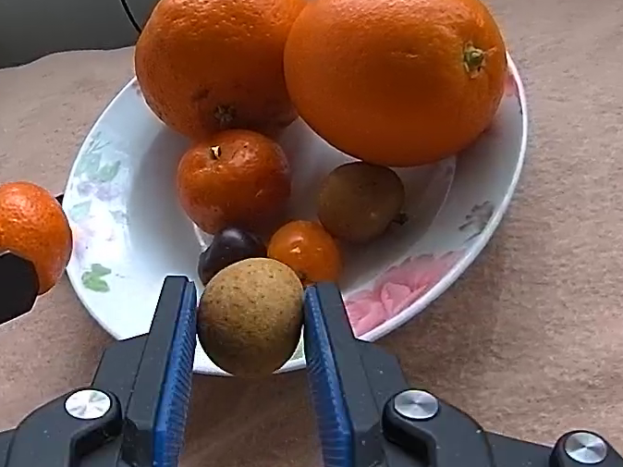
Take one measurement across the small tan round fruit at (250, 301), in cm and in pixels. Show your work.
Actual span ≈ 2.7 cm
Edges: (250, 259), (250, 376)
Span in the image = 376 - 259 = 117 px
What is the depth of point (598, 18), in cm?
21.7
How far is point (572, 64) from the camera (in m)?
0.208
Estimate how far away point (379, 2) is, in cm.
15.2
